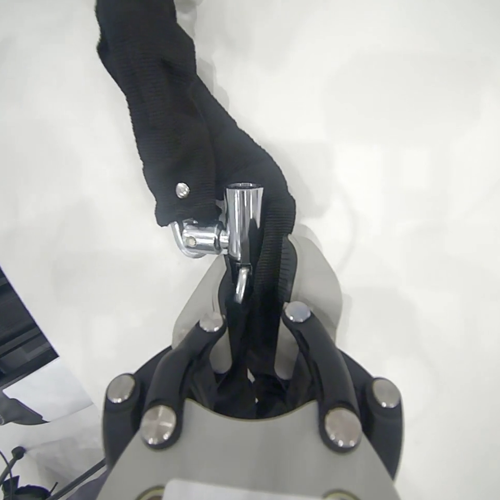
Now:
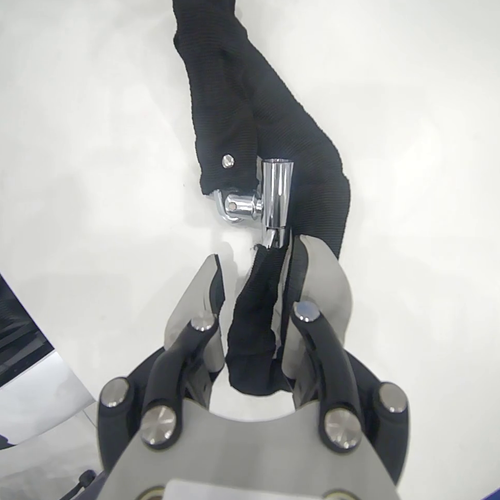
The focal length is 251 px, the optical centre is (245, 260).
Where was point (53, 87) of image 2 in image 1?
[67, 109]
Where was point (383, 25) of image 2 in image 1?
[440, 29]
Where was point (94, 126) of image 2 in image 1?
[108, 151]
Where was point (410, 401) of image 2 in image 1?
[436, 457]
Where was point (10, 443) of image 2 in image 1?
[44, 420]
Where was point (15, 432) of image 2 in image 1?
[50, 410]
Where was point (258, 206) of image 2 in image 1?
moved
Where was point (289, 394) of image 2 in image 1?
hidden
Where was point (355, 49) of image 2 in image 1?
[404, 59]
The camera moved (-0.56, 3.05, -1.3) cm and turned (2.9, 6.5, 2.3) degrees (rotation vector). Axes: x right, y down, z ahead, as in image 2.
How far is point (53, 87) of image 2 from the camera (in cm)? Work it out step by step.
Same point in image 1: (67, 109)
Lens distortion: too large to triangulate
Depth: about 14.9 cm
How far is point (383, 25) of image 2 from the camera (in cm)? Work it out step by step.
Same point in image 1: (440, 29)
Lens distortion: too large to triangulate
Depth: about 14.0 cm
